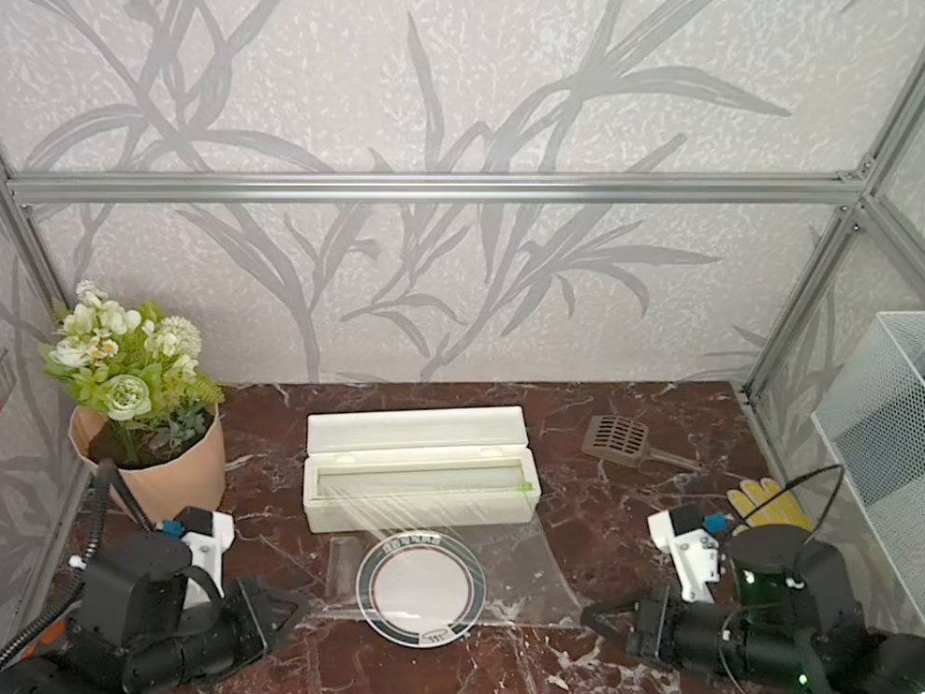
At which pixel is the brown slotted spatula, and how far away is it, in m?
(606, 435), 1.147 m
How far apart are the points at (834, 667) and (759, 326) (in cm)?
85.1
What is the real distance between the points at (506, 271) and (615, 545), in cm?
46.1
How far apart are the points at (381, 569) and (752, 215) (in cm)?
75.9
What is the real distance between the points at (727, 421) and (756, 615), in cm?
77.3
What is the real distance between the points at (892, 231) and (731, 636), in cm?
68.1
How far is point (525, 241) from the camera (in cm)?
105.9
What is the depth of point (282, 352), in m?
1.23
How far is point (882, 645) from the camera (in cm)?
48.1
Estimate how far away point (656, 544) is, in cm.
62.8
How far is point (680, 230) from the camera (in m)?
1.05
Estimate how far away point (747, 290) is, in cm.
112.9
